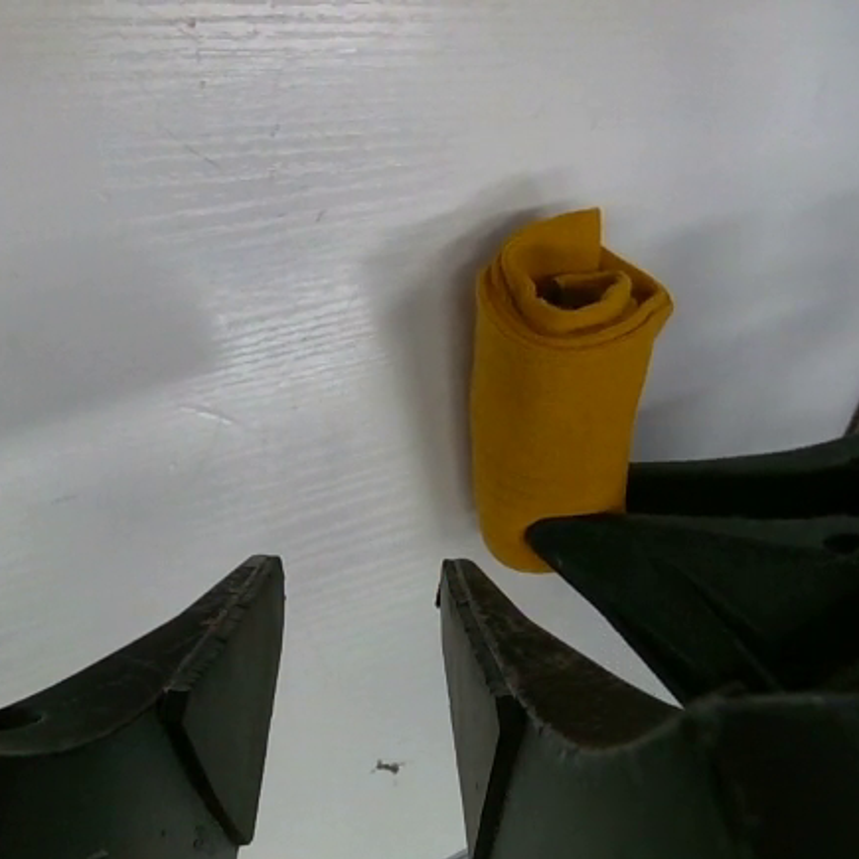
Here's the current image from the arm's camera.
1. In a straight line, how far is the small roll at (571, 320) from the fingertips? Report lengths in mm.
Right now, the small roll at (571, 320) is 83 mm from the gripper tips.
